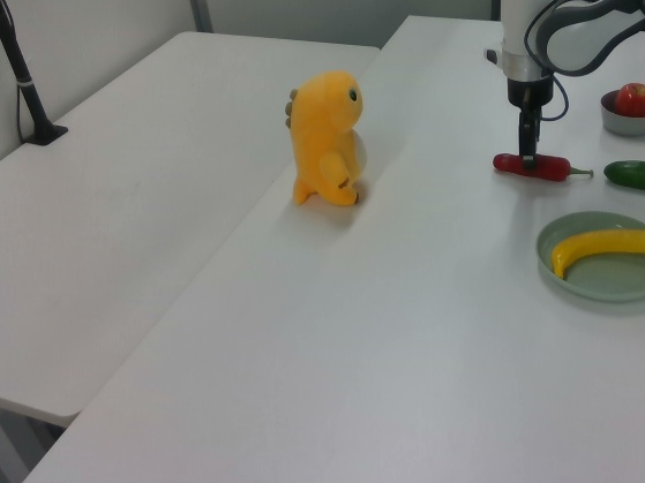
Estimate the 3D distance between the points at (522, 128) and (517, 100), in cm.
4.8
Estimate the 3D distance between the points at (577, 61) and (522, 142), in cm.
22.1
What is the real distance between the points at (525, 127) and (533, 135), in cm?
1.9
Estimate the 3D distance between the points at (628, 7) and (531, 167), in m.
0.364
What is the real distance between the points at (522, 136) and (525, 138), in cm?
0.7
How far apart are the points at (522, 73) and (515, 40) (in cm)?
5.5
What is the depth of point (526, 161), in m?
1.221
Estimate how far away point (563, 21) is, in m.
0.969
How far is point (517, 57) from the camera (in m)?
1.111
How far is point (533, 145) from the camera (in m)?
1.176
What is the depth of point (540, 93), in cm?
115.3
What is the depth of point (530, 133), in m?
1.167
